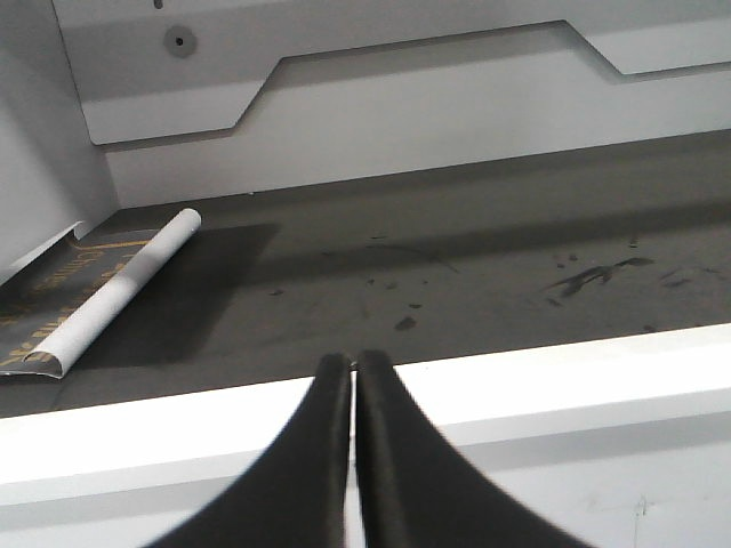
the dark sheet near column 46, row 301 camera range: 673mm
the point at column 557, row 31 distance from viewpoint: 1020mm
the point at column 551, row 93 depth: 1065mm
